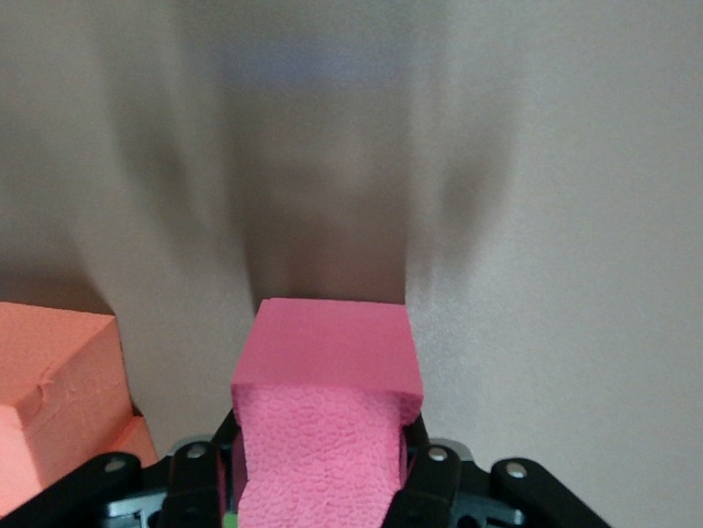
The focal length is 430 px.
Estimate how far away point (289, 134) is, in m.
0.154
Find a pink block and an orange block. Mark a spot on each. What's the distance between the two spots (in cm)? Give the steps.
Pink block: pixel (327, 384), depth ≈ 12.3 cm
Orange block: pixel (64, 393), depth ≈ 16.8 cm
Difference across the image ≈ 10.9 cm
Depth difference = 16.8 − 12.3 = 4.5 cm
Straight-line distance = √(difference across the image² + depth difference²) = √(10.9² + 4.5²) = 11.8 cm
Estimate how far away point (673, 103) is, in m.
0.139
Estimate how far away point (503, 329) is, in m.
0.180
